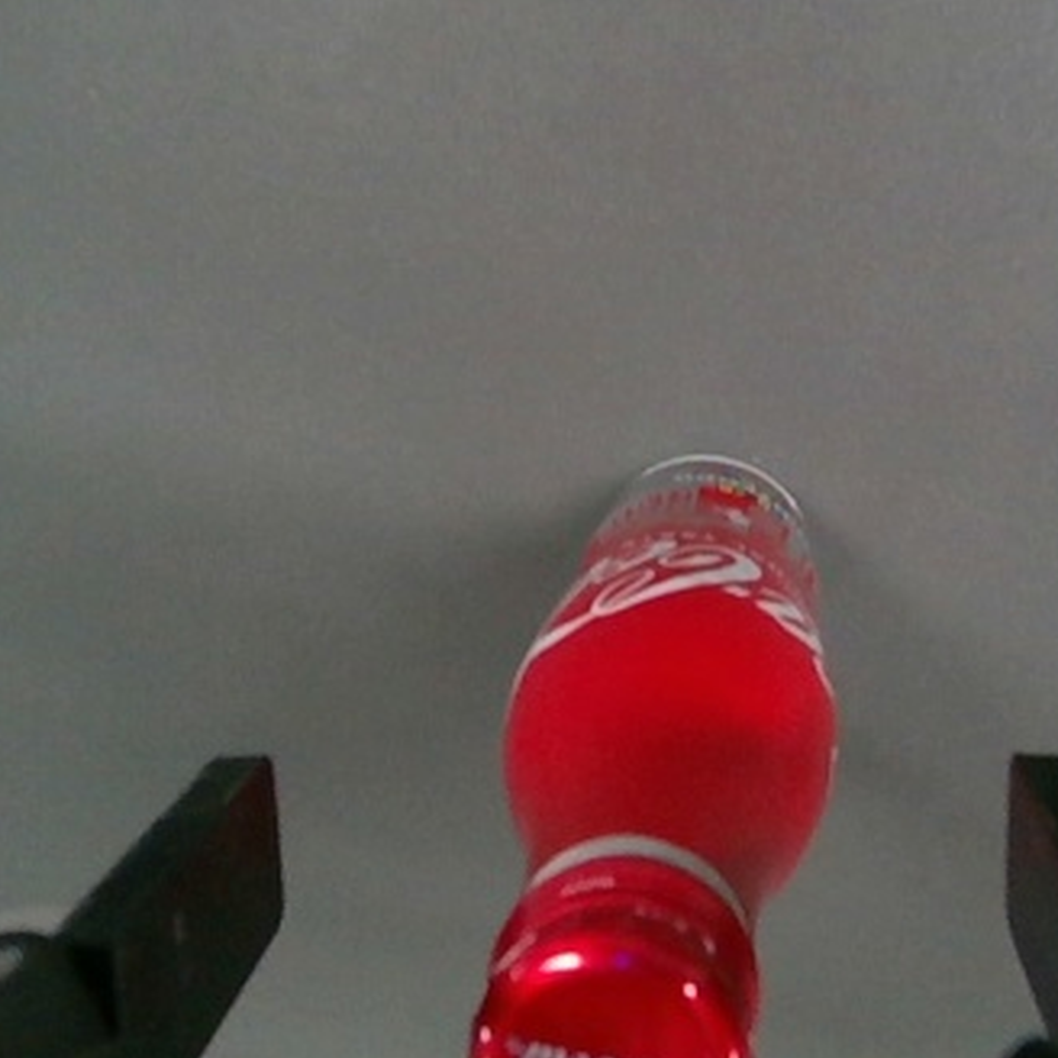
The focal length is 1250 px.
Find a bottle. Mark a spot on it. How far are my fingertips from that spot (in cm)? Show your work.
Where the fingertips would meet: at (630, 780), depth ~ 15.5 cm
Bottle: at (669, 714), depth ~ 18.1 cm
Forward = object depth - fingertip depth = 18.1 - 15.5 = 2.6 cm
Right of the fingertips ~ 0.4 cm
Down from the fingertips ~ -0.1 cm
Distance = sqrt(forward**2 + right**2 + down**2) = sqrt(2.6**2 + 0.4**2 + (-0.1)**2) = 2.6 cm
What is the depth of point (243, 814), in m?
0.134
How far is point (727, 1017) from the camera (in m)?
0.134
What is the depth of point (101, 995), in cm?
10.6
